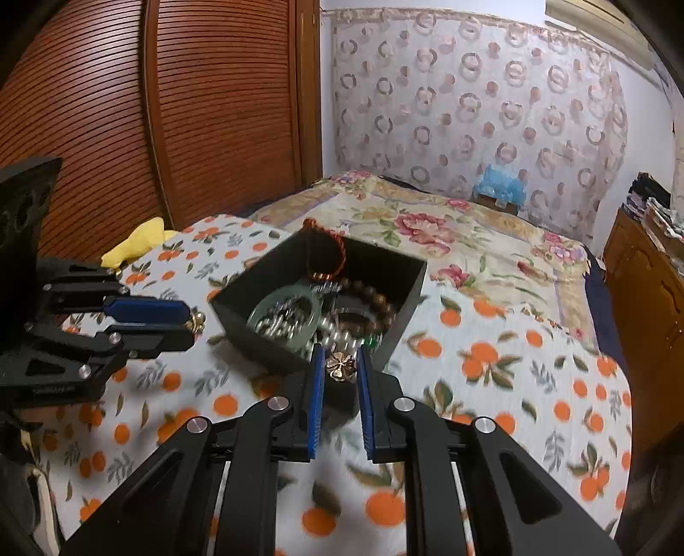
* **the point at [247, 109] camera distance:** 848 millimetres.
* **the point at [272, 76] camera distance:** 851 millimetres.
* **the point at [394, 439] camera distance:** 68 millimetres.
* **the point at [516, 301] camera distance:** 645 millimetres.
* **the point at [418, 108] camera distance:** 1529 millimetres.
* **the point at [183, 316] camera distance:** 151 millimetres.
